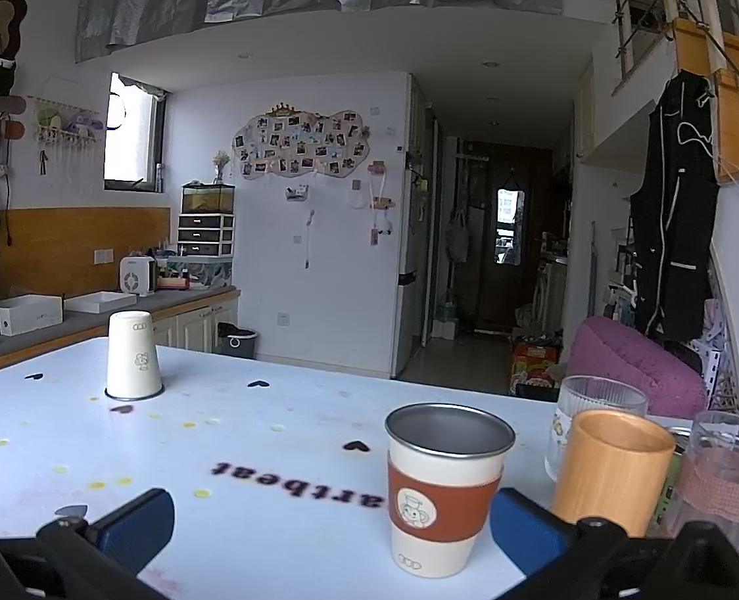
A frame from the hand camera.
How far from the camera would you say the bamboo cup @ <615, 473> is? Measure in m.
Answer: It's 0.232 m away.
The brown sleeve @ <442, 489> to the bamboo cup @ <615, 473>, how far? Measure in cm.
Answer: The distance is about 10.0 cm.
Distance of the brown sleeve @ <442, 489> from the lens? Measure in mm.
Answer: I'd estimate 261 mm.
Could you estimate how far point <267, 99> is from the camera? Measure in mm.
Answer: Roughly 2957 mm from the viewpoint.
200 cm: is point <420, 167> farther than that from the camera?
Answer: yep
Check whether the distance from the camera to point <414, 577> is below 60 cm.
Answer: yep
